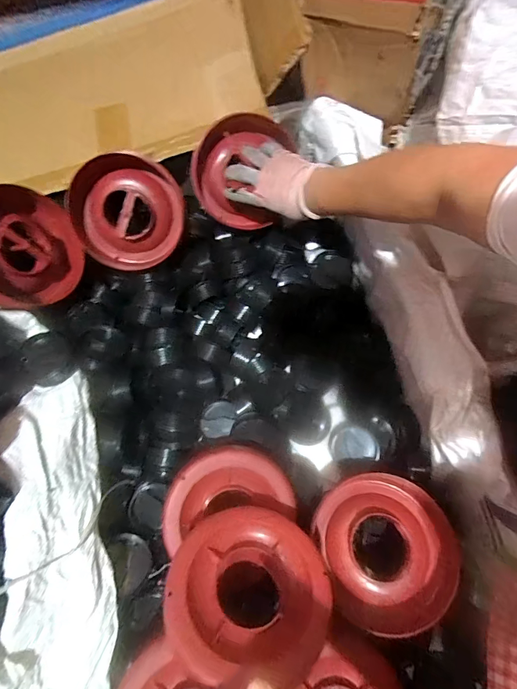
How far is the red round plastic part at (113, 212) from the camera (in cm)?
56.9
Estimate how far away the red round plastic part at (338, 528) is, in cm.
45.4
